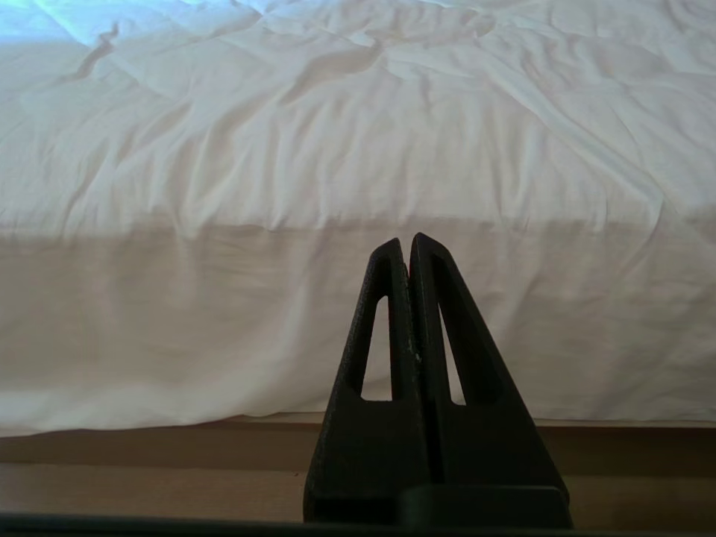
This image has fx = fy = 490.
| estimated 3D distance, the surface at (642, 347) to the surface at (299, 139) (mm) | 320 |
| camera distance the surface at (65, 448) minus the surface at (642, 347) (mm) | 422 |
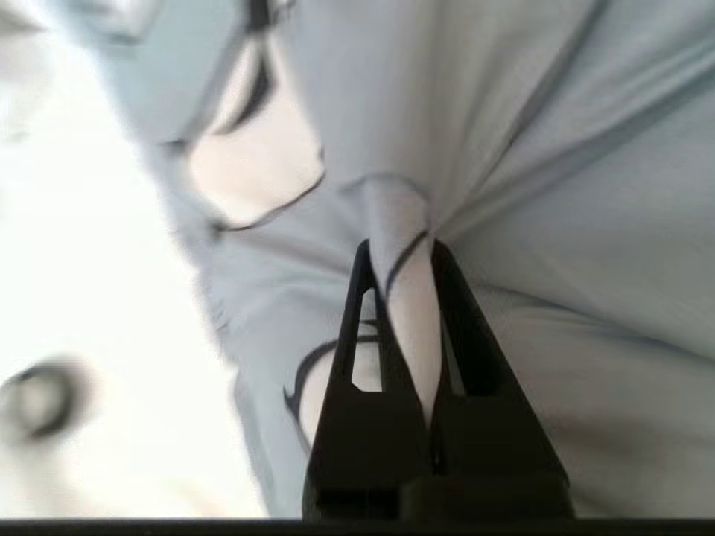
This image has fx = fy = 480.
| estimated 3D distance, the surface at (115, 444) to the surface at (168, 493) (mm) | 60 |
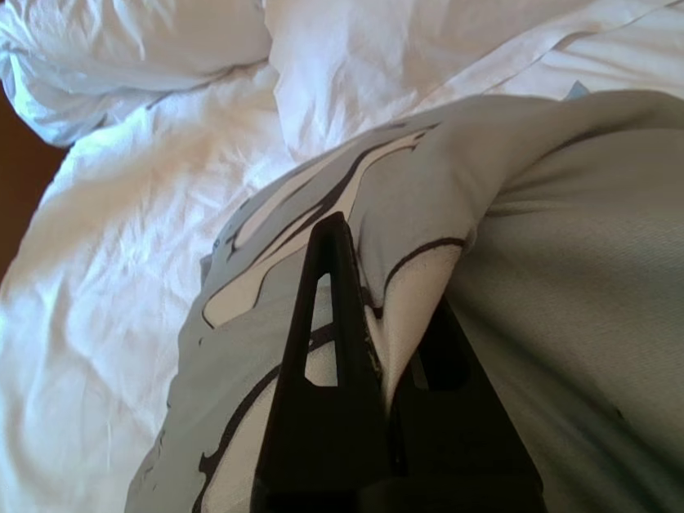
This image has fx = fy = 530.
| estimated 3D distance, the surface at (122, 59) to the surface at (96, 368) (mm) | 490 |
